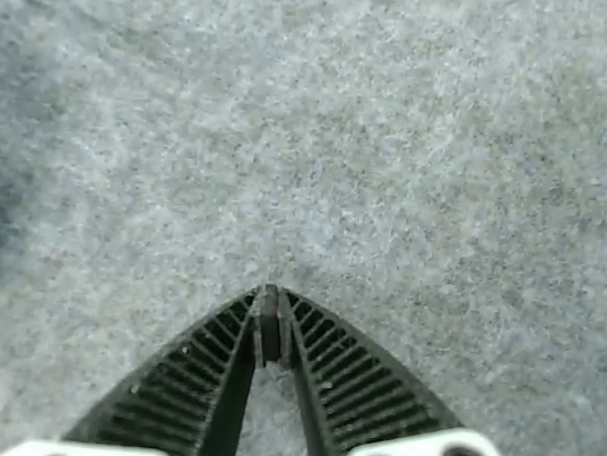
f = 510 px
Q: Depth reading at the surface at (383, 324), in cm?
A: approx. 13.8 cm
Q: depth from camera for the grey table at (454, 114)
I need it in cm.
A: approx. 14.3 cm
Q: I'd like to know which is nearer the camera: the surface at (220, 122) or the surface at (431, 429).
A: the surface at (431, 429)
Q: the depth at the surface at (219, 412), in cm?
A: approx. 9.1 cm
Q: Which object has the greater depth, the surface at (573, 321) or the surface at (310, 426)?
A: the surface at (573, 321)
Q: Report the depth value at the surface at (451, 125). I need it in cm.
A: approx. 14.3 cm
